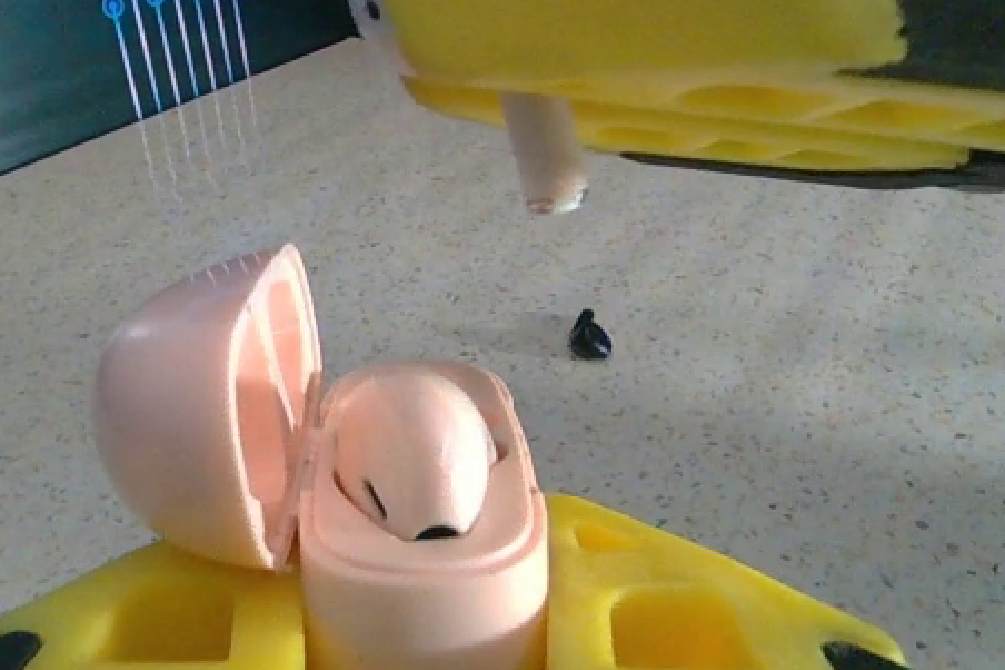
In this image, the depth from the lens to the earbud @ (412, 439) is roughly seven centimetres.
